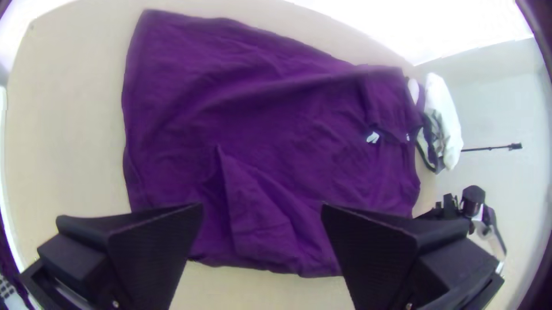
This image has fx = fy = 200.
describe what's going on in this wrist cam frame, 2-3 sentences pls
A purple garment that looks like a shirt is spread out with some wrinkles and a fold on a pale surface. Two dark gripper fingers reach in from the bottom of the frame. A white item with a dark strap and some dark hardware are over on the right.
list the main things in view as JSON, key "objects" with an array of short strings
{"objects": ["purple shirt", "two dark gripper fingers", "pale table surface", "white item with dark strap", "thin dark rod", "small black hardware"]}
Which has more distance from the camera: the surface at <98, 186> or the surface at <287, 286>?
the surface at <287, 286>
Which one is deeper in the image, the surface at <114, 200> or the surface at <363, 222>?
the surface at <114, 200>
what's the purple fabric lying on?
It's lying on a pale, cream-coloured surface that looks like a tabletop.
